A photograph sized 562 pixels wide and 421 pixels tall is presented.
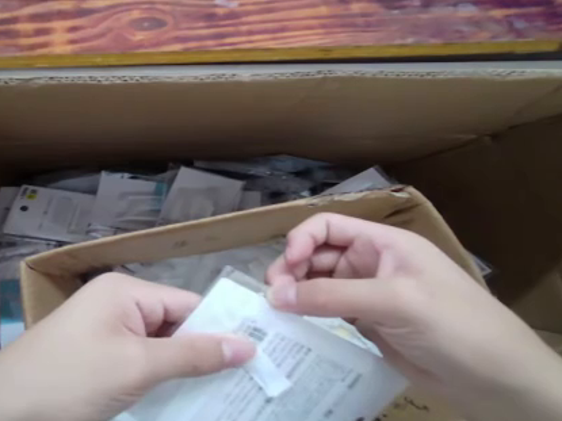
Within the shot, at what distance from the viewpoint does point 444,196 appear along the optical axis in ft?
2.22

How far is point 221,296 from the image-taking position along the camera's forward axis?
19.3cm

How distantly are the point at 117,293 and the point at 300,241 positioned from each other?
90 millimetres

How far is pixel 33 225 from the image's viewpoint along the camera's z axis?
0.48 meters

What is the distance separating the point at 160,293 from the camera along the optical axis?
0.18 meters

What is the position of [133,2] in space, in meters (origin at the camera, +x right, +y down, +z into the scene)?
(-0.120, -0.226, 0.317)

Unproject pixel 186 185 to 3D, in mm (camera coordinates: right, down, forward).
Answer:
(-119, -41, 518)

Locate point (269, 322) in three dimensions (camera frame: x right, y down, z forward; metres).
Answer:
(-0.007, 0.067, 0.200)

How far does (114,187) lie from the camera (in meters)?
0.53

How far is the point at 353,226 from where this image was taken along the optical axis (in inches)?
8.50

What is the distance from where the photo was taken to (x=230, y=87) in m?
0.26

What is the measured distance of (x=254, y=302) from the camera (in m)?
0.20

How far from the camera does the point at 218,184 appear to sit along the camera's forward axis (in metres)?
0.53
